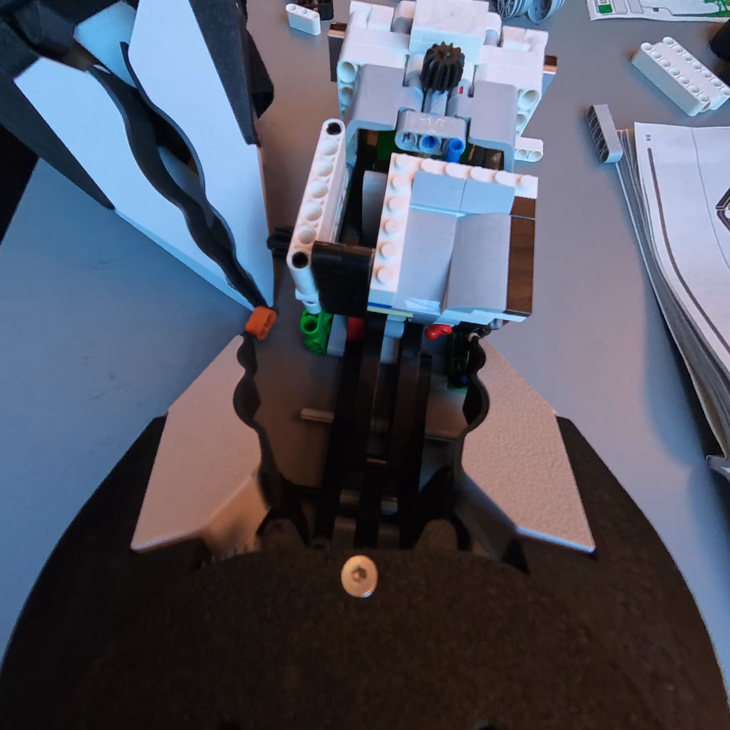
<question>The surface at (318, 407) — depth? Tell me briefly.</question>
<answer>About 14.3 centimetres from the camera.</answer>
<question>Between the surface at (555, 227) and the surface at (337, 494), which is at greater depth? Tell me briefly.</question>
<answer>the surface at (555, 227)</answer>
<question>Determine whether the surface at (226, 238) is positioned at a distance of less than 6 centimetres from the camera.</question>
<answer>No</answer>
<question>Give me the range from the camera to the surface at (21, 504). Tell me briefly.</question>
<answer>About 13.1 centimetres.</answer>
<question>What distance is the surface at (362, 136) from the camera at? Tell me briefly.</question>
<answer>Depth: 10.6 centimetres.</answer>
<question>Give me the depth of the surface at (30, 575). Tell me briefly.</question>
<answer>Close to 12.4 centimetres.</answer>
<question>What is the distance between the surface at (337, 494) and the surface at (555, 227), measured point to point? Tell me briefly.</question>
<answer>17.8 centimetres or so.</answer>
